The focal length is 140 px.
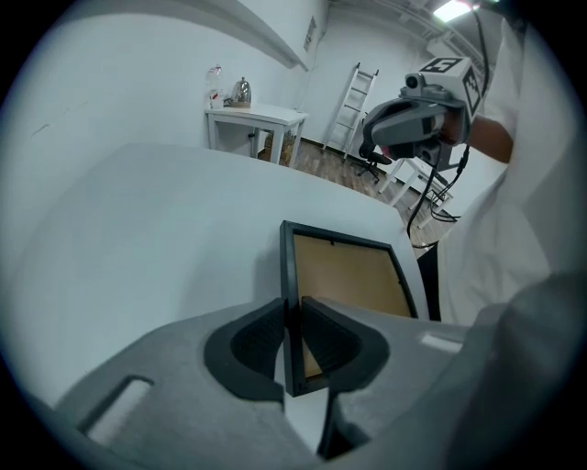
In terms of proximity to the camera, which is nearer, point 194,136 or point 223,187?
point 223,187

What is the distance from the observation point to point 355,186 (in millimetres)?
1955

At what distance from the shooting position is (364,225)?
25.5 centimetres

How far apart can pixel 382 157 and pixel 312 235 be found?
9.143ft

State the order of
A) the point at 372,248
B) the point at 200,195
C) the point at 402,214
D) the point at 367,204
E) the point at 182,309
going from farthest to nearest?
the point at 402,214 → the point at 367,204 → the point at 200,195 → the point at 372,248 → the point at 182,309

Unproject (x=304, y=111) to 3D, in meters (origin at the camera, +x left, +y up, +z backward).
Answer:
(-0.206, 2.413, -2.244)

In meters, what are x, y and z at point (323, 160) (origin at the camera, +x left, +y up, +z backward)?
(-0.514, 1.294, -2.293)

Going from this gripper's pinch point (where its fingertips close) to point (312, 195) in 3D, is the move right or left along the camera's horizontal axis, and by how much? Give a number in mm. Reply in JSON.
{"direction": "right", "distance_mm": 28}

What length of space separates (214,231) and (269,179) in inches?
6.35

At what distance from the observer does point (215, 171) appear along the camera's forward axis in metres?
0.259

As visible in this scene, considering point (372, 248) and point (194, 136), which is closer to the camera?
point (372, 248)

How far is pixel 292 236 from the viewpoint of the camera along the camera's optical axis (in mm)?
141

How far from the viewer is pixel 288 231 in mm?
143

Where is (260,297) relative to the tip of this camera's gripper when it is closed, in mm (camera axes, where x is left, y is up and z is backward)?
(44, -18, -30)

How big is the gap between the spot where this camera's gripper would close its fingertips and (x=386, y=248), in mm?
156

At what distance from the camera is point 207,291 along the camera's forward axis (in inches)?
5.07

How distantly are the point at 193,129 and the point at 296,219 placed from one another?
3.203ft

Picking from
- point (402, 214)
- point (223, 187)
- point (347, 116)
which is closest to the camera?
point (223, 187)

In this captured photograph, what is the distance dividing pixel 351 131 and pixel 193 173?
310.6cm

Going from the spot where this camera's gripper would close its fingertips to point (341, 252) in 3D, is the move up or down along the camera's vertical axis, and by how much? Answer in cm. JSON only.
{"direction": "up", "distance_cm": 2.9}

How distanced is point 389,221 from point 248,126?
5.099 ft

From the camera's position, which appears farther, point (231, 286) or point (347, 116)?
point (347, 116)

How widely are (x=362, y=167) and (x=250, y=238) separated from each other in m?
3.109

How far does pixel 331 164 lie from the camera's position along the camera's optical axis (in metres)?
2.245

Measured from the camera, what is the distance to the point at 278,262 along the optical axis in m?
0.171

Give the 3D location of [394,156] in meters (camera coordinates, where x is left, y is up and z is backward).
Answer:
(-0.144, 0.109, -0.159)

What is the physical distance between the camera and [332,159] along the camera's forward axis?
2.438 meters
